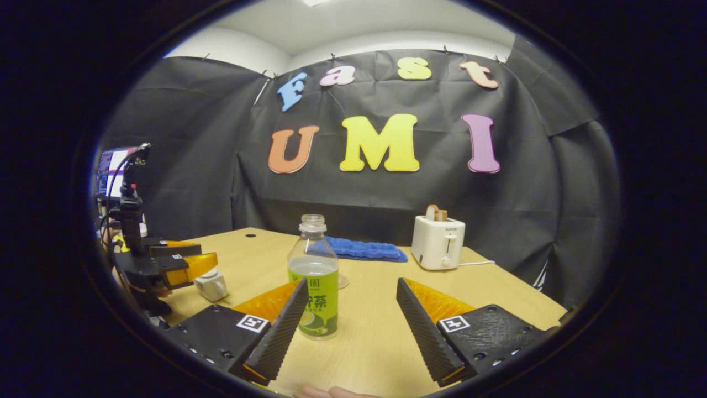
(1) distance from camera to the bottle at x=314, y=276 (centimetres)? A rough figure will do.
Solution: 16 centimetres.
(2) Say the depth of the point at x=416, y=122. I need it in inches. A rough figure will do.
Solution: 27 inches.
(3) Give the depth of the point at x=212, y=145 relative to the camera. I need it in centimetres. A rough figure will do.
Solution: 85 centimetres.
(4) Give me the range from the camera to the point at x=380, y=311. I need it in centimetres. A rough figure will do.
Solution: 27 centimetres.
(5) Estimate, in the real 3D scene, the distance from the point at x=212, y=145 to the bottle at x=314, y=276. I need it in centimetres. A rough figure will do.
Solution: 126 centimetres.
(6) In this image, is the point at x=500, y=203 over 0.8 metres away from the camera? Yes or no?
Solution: No.
